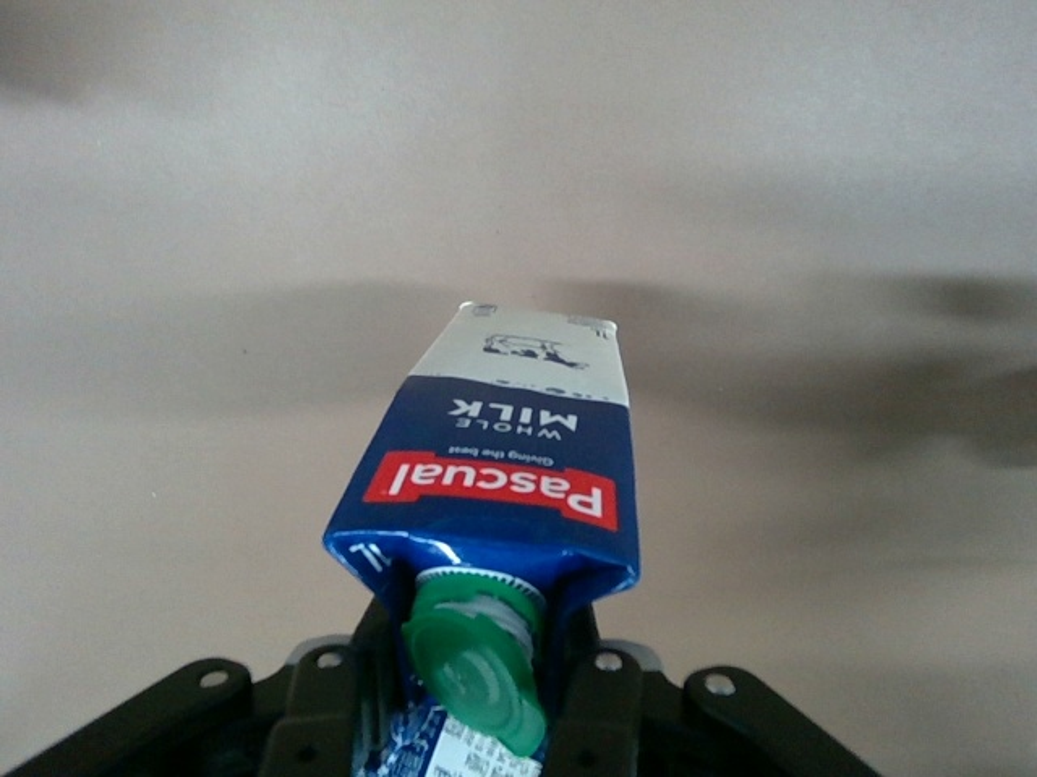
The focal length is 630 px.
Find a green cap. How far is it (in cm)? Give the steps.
Position in the image: (473, 627)
Endpoints: (469, 571), (476, 730)
Size in the image = √((476 - 469)² + (730 - 571)²) = 159 px
Actual size ≈ 3.4 cm
Depth = focal length · actual size / size in the image = 630 · 3.4 / 159 = 13.5 cm
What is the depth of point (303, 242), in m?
0.437
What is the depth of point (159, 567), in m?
0.543
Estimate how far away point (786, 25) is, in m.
0.381
